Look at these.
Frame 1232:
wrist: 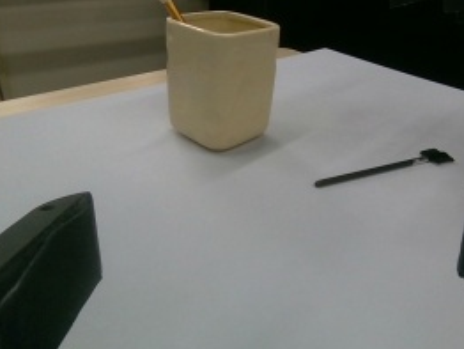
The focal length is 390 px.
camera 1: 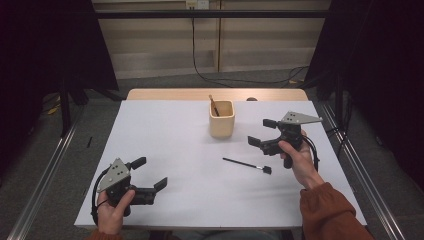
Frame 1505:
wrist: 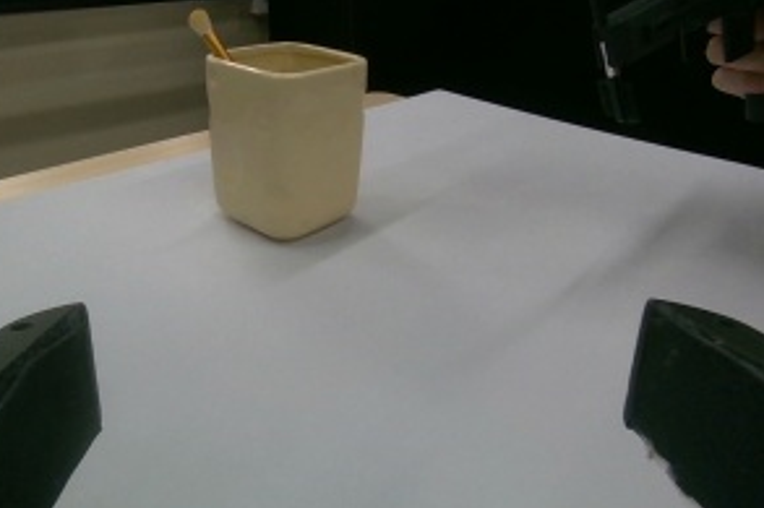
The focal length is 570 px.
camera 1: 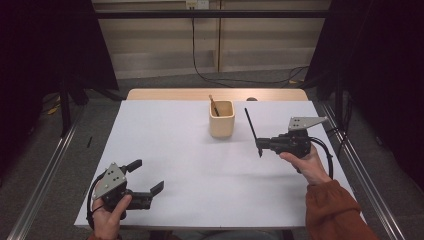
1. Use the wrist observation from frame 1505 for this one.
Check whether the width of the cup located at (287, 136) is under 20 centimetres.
yes
